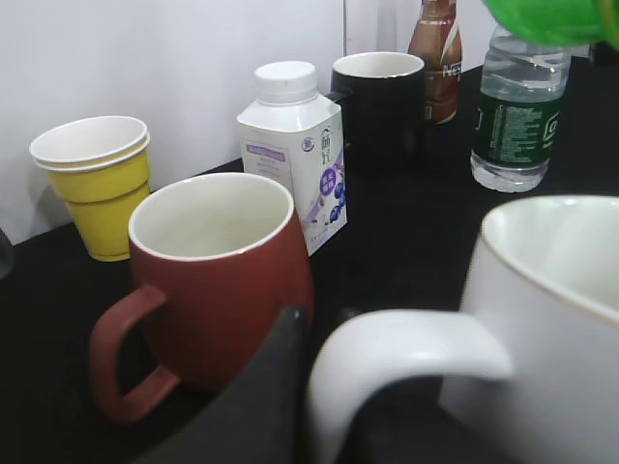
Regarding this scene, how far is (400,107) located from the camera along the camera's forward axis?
39.9cm

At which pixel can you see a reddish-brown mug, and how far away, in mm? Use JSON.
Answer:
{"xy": [218, 280], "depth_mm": 198}

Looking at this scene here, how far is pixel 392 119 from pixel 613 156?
199 mm

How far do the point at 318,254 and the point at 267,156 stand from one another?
0.07 metres

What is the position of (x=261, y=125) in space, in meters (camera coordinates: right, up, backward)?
(-0.030, 0.056, -0.294)

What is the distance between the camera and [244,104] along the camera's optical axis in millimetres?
451

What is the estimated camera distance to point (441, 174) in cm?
41.1

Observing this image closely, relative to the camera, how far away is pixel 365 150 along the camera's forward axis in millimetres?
416

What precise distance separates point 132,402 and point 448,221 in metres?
0.24

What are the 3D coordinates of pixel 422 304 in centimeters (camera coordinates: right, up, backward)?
(6.5, -5.1, -27.5)

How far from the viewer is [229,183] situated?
0.26 meters

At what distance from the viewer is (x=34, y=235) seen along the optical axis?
1.190 feet

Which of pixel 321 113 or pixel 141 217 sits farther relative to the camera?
pixel 321 113

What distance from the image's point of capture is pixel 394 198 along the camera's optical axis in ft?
1.25

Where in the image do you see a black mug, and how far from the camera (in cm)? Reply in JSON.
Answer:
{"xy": [377, 97], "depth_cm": 39.3}

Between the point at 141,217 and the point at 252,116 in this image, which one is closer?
the point at 141,217

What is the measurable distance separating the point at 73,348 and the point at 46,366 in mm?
15

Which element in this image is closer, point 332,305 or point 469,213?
point 332,305

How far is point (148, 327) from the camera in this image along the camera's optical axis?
218mm
